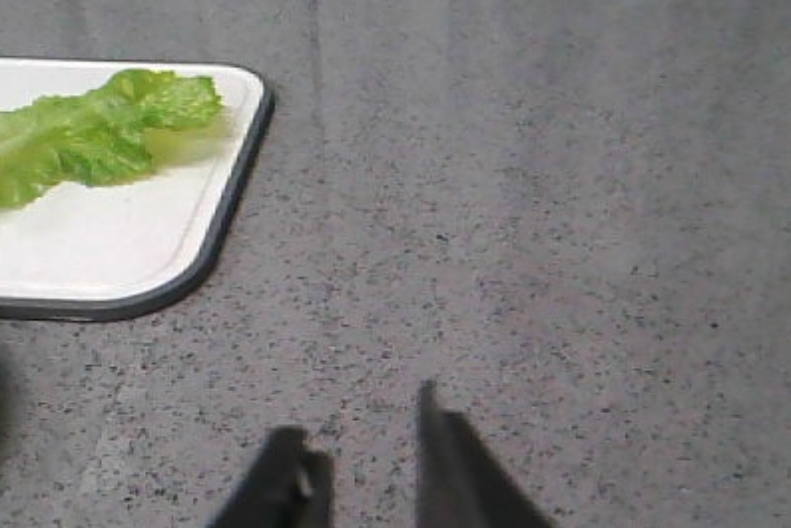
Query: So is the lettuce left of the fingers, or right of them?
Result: Left
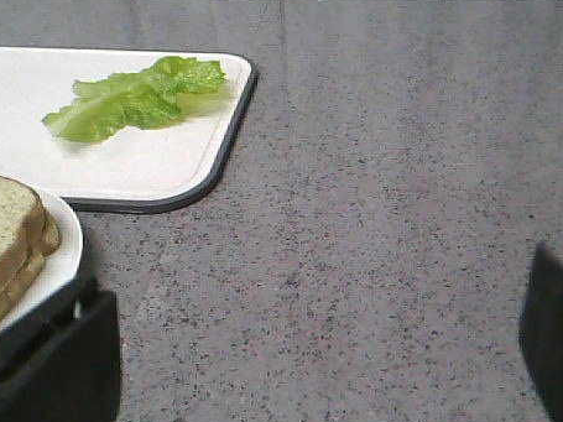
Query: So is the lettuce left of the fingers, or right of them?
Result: Left
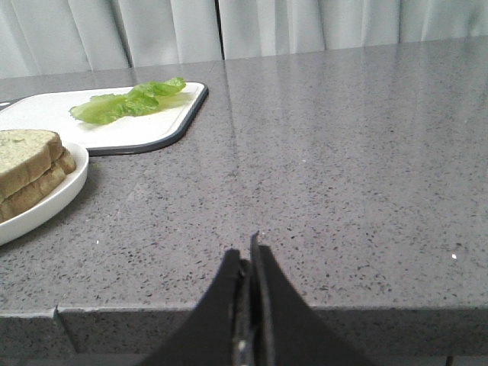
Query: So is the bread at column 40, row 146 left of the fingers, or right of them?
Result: Left
